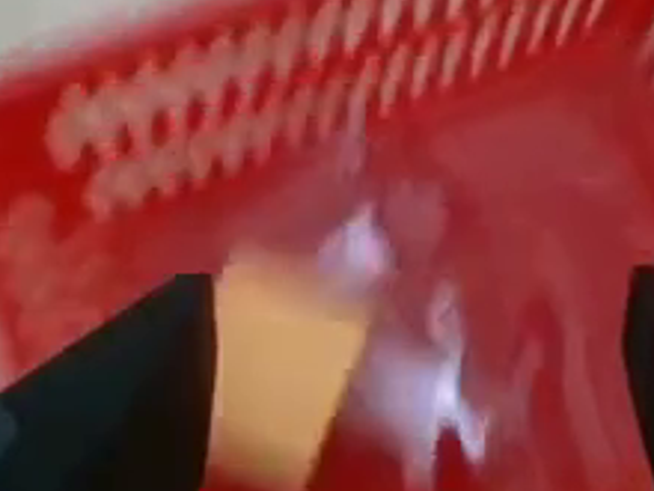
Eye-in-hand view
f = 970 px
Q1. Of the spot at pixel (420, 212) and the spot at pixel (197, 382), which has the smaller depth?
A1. The spot at pixel (197, 382) is closer.

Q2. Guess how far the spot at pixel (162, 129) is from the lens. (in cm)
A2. About 18.6 centimeters.

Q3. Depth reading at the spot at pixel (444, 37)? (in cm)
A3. Roughly 19.4 centimeters.

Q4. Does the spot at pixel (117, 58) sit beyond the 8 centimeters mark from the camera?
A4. Yep

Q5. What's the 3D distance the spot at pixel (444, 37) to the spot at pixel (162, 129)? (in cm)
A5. 6.0 centimeters

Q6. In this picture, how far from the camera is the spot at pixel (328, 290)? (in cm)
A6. Roughly 20.5 centimeters.

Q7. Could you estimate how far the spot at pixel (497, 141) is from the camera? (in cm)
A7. Roughly 21.4 centimeters from the viewpoint.

